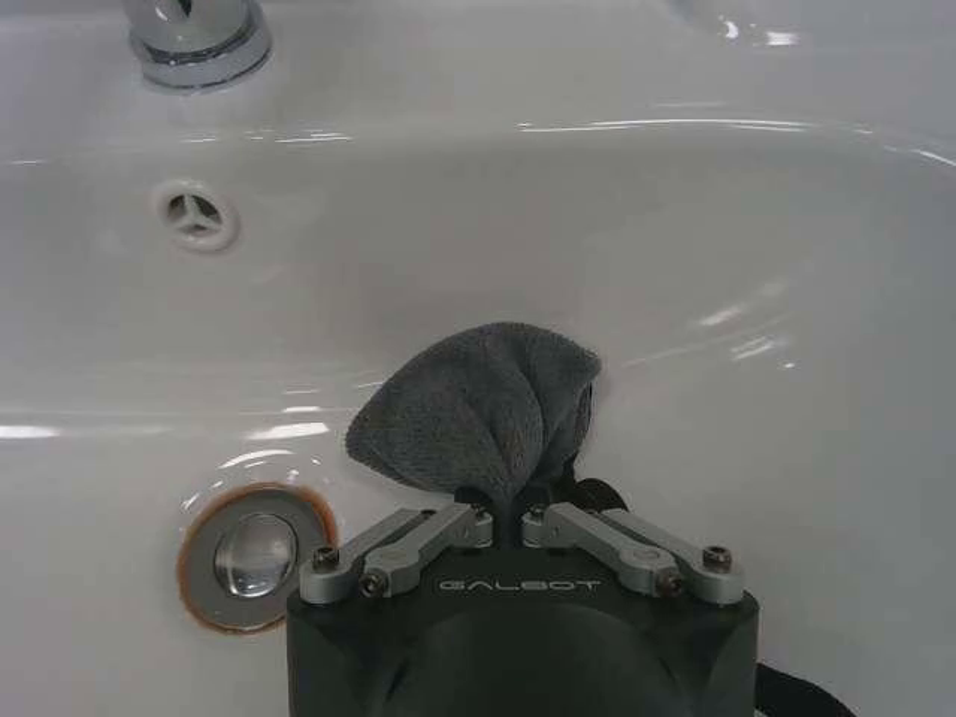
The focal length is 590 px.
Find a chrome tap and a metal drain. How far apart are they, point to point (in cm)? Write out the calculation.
Chrome tap: pixel (190, 44), depth ≈ 20.5 cm
Metal drain: pixel (200, 220), depth ≈ 21.1 cm
Difference across the image ≈ 6.1 cm
Depth difference = 21.1 - 20.5 = 0.6 cm
Total distance = √(difference across the image² + depth difference²) = √(6.1² + 0.6²) = 6.1 cm
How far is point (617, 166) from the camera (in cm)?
19.4
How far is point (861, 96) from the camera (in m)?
0.191
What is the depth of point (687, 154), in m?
0.190
